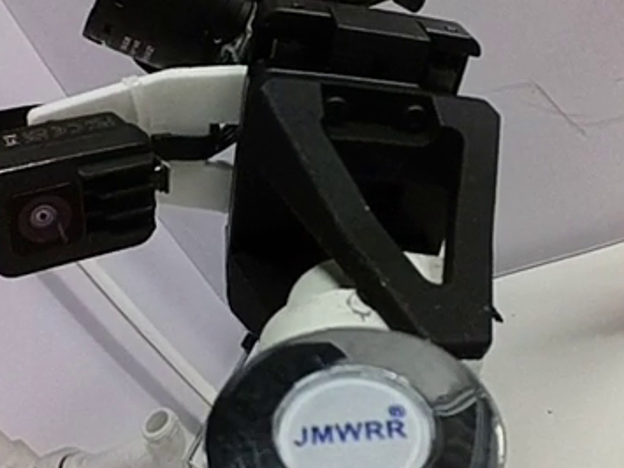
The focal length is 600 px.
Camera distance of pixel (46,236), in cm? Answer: 15.0 cm
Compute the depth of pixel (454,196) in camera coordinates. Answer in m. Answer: 0.134 m
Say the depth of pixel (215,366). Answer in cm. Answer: 97.8 cm
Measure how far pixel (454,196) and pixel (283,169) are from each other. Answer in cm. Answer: 3.9 cm
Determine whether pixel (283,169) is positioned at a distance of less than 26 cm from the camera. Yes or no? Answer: yes
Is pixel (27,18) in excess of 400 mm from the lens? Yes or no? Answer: yes
